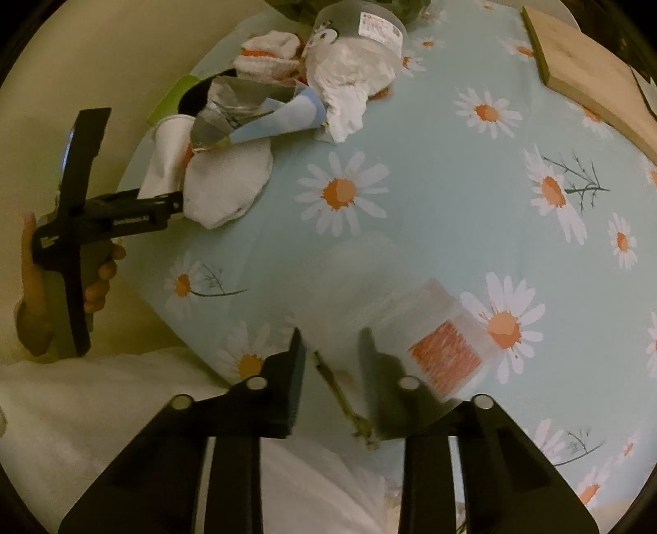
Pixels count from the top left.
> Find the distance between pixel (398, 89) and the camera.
Looks like 16.1cm.
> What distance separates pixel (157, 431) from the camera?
Approximately 5.3cm.
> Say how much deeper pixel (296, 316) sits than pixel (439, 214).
Just about 2.1cm.
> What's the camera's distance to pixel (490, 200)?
Roughly 12.6cm.
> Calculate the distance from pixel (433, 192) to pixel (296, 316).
They're about 11.5cm apart.
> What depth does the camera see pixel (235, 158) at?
Approximately 15.5cm.
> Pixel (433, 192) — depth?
I'd estimate 14.0cm.
